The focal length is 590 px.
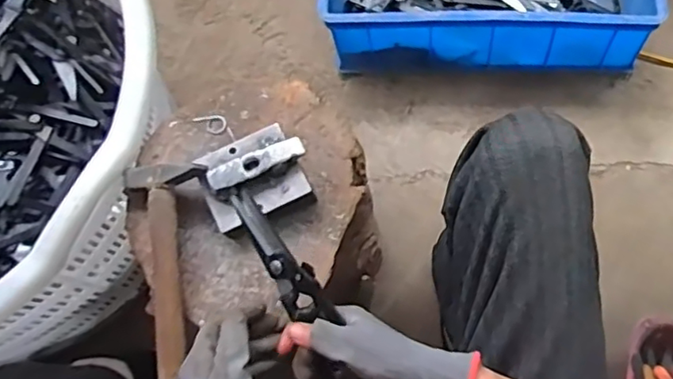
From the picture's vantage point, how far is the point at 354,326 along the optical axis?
0.470 meters

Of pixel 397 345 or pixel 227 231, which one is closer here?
pixel 397 345

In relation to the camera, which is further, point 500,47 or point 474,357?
point 500,47

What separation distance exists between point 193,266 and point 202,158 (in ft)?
0.357

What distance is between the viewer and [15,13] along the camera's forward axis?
866 mm

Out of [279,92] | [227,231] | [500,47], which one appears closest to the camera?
[227,231]

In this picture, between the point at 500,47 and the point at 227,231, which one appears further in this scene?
the point at 500,47

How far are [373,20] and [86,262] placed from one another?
50.5cm

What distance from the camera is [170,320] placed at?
613mm

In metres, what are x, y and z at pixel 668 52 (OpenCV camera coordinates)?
(0.592, -0.246, 0.957)

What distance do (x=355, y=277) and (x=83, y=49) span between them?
50.5 cm

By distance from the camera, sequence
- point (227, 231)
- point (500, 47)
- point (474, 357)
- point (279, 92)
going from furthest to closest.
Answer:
point (500, 47) → point (279, 92) → point (227, 231) → point (474, 357)

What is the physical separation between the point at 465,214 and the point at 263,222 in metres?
0.166

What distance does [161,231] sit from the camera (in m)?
0.623

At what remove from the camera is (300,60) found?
3.543 ft

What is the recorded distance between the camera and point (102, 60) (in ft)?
2.933

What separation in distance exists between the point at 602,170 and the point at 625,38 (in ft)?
0.702

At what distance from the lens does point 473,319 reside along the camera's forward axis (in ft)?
1.613

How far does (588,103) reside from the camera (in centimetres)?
94.8

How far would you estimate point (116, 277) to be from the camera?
82.7 centimetres

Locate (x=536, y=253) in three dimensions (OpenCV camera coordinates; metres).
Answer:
(0.160, 0.051, 0.447)

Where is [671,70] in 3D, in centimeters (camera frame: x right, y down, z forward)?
(58.4, -20.9, 93.4)

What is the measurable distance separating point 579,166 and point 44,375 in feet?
2.049
